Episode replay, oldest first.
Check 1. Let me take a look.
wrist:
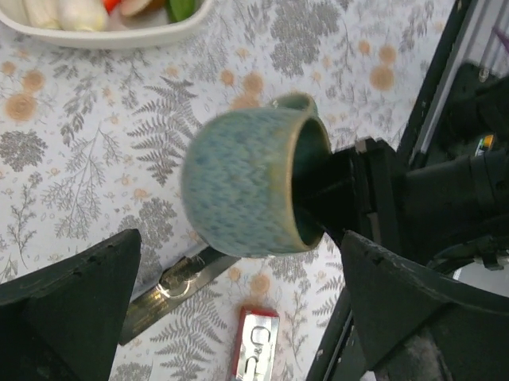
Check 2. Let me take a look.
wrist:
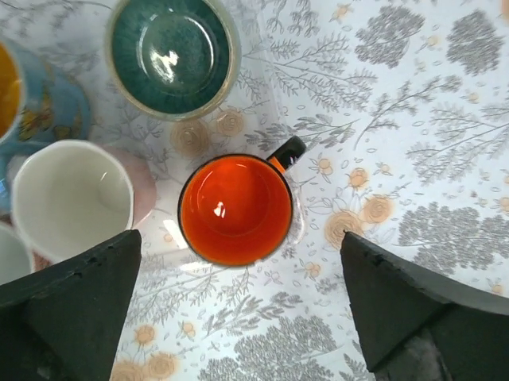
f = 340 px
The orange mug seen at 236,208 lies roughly 7.5 inches from the fingertips.
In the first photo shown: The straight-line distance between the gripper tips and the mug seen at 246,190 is 2.3 inches.
